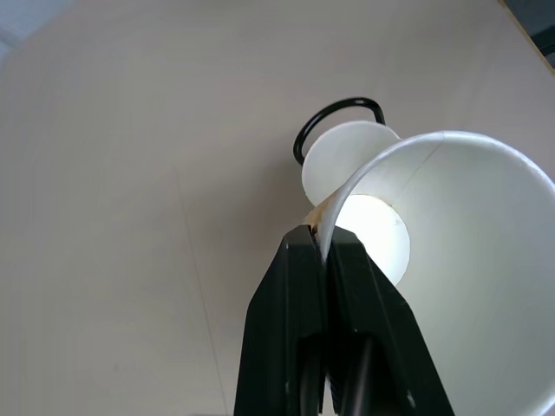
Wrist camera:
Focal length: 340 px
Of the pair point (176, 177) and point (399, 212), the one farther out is point (176, 177).
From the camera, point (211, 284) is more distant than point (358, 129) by 13 centimeters.
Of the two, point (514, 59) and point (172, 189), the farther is point (172, 189).
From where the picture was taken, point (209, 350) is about 36 centimeters away.
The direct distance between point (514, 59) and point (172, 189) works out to 37 centimeters.
